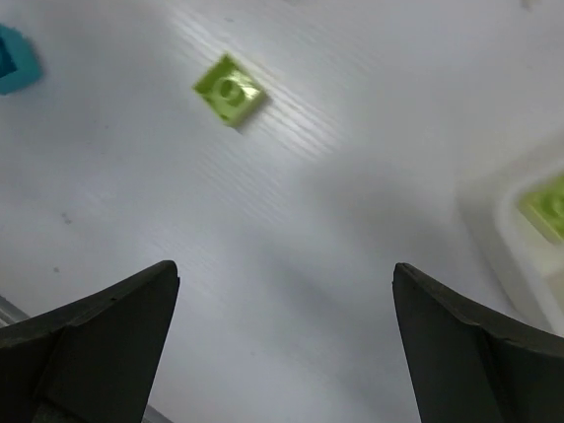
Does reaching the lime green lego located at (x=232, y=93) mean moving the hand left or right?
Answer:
left
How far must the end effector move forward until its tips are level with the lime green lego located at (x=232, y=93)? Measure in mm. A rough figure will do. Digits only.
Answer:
130
